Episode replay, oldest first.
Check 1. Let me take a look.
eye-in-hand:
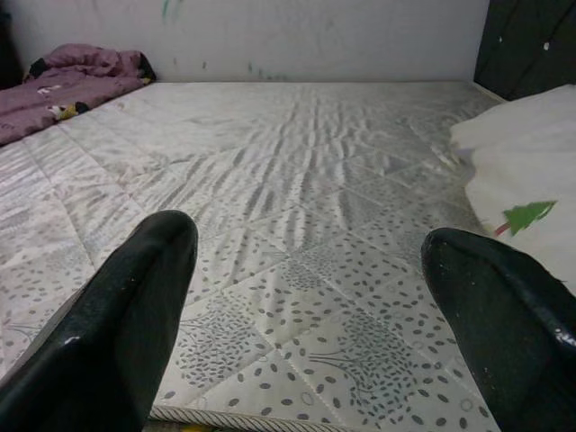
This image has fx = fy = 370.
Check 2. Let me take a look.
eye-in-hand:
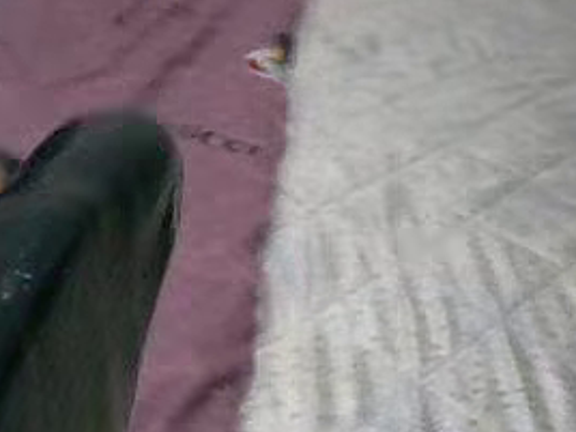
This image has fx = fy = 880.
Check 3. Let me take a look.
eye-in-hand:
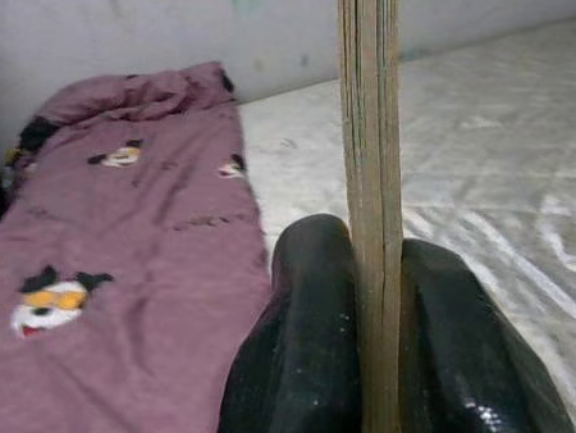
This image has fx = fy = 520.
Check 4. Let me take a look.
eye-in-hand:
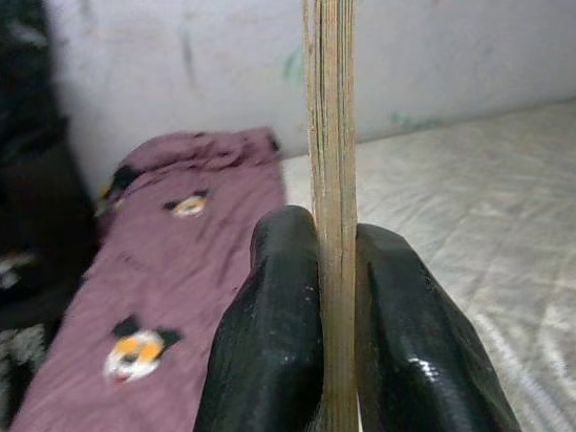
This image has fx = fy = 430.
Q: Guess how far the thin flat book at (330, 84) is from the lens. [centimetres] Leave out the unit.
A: 8.2
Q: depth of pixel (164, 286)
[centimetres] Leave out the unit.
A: 76.6
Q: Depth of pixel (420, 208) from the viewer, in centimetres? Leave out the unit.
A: 87.7
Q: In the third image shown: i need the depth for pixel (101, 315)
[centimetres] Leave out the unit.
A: 57.3
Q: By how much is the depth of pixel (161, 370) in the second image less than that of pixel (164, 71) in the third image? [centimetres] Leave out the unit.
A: 69.8
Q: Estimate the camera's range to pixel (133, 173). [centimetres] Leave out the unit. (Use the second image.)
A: 9.0
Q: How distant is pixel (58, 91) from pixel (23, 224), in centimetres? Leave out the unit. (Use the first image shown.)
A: 87.0
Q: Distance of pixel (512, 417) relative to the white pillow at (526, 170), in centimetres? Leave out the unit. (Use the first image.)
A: 42.3
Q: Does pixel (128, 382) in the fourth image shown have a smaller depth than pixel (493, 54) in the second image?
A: yes
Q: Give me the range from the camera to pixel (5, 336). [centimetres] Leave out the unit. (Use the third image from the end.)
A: 6.5
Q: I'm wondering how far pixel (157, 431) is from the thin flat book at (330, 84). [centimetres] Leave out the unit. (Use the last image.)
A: 54.1
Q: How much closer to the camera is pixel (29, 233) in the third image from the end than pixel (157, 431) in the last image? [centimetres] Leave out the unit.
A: 43.9
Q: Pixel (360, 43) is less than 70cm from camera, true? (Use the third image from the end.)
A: no
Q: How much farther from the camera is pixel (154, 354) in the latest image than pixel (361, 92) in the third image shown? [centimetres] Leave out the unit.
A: 55.0
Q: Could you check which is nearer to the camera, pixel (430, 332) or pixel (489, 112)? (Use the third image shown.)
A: pixel (430, 332)
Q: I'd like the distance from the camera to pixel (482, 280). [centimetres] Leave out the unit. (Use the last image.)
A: 65.2
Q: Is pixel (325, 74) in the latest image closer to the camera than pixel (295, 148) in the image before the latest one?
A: yes
